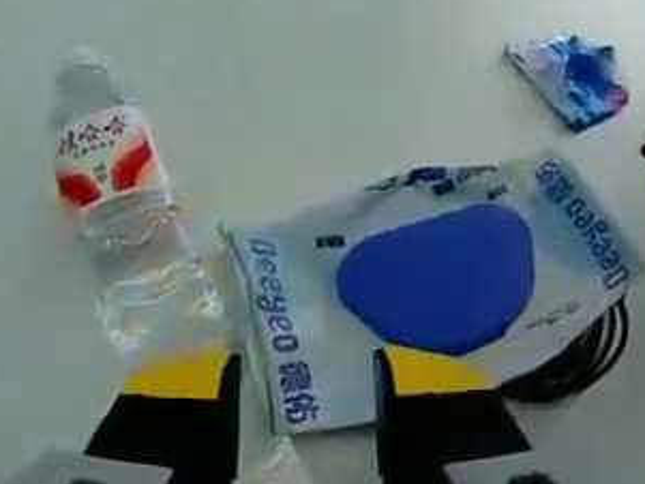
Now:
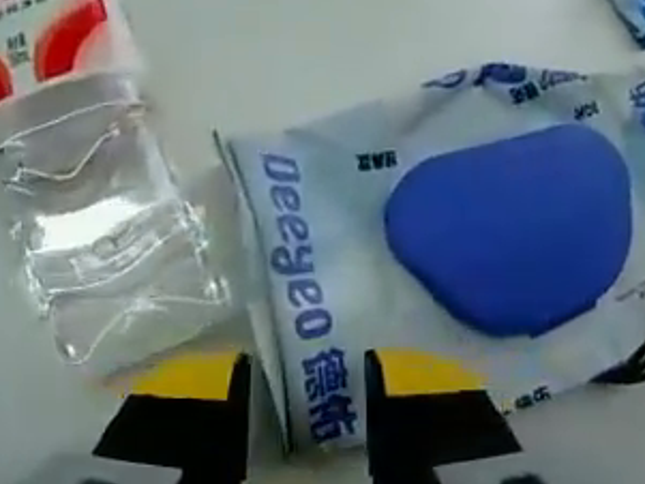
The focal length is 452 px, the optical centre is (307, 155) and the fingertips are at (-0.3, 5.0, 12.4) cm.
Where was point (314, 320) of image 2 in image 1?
[285, 340]
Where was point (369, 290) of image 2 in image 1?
[324, 323]
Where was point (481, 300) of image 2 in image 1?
[405, 329]
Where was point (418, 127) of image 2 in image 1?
[364, 215]
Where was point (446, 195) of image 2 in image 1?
[384, 262]
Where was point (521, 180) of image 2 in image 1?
[436, 244]
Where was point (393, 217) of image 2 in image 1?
[342, 278]
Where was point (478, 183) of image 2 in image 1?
[403, 248]
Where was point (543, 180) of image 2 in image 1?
[454, 243]
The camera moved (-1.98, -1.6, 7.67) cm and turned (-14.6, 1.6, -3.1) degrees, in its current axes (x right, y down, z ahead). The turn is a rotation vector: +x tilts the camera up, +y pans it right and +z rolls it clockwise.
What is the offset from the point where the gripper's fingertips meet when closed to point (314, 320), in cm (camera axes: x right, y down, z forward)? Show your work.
In image 1: (285, 340)
Lens distortion: too large to triangulate
Depth by eye ≈ 12.4 cm
Right of the camera ≈ 0.2 cm
Down from the camera ≈ 4.8 cm
Offset = (right, down, depth) - fingertips = (0.2, 4.8, 12.4) - (-0.3, 5.0, 12.4) = (0.5, -0.2, 0.0) cm
Between the fingers? yes
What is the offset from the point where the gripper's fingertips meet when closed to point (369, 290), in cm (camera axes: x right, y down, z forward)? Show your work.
In image 1: (324, 323)
Lens distortion: too large to triangulate
Depth by eye ≈ 13.5 cm
Right of the camera ≈ 1.9 cm
Down from the camera ≈ 4.2 cm
Offset = (right, down, depth) - fingertips = (1.9, 4.2, 13.5) - (-0.3, 5.0, 12.4) = (2.2, -0.8, 1.1) cm
Between the fingers? maybe
